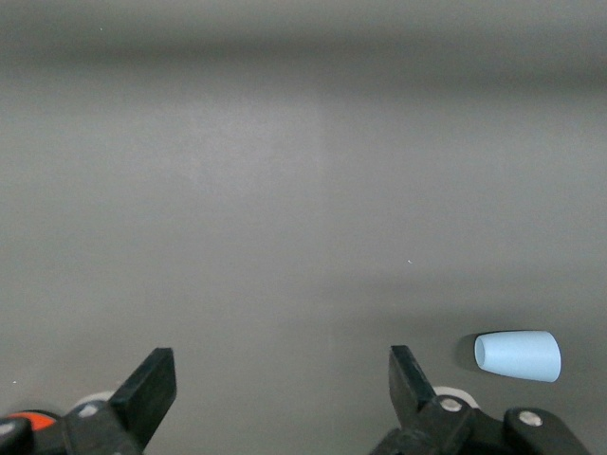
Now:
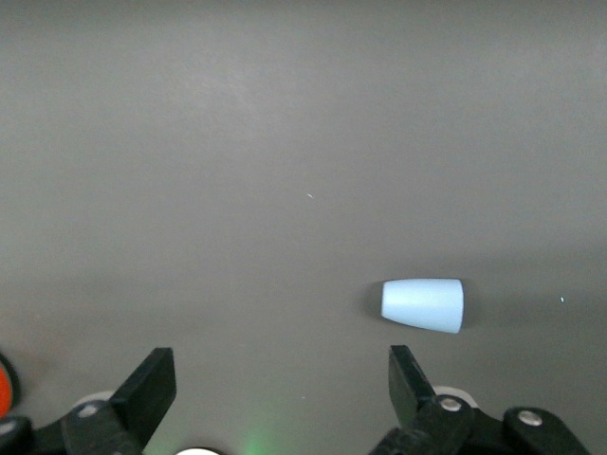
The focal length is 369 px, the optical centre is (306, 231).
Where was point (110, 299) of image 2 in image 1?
[202, 359]
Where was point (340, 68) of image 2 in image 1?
[440, 147]
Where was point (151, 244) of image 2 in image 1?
[251, 303]
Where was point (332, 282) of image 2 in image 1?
[427, 336]
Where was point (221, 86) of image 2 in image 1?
[331, 158]
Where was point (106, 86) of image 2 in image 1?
[217, 154]
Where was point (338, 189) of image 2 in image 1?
[435, 251]
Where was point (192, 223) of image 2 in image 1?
[294, 283]
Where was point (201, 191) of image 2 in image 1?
[306, 253]
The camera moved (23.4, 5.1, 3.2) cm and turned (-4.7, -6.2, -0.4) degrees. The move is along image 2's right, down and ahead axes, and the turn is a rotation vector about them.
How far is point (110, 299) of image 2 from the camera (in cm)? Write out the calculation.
Same point in image 1: (202, 359)
Lens distortion: small
Without the rotation = (202, 359) rotated by (4.7, 6.2, 0.4) degrees = (245, 323)
Disparity in x = 245 - 110 = 135 px
Pixels from centre = 245 - 306 = -61 px
Depth = (focal length * move right - pixels from centre * move ahead) / disparity = (369 * 23.4 - (-61) * 3.2) / 135 = (8634.6 - (-195.2)) / 135 = 8829.8 / 135 = 65.4 cm
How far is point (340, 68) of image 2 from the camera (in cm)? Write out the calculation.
Same point in image 1: (440, 147)
Lens distortion: small
Without the rotation = (440, 147) rotated by (4.7, 6.2, 0.4) degrees = (492, 111)
Disparity in x = 492 - 340 = 152 px
Pixels from centre = 492 - 306 = 186 px
Depth = (focal length * move right - pixels from centre * move ahead) / disparity = (369 * 23.4 - 186 * 3.2) / 152 = (8634.6 - 595.2) / 152 = 8039.4 / 152 = 52.9 cm
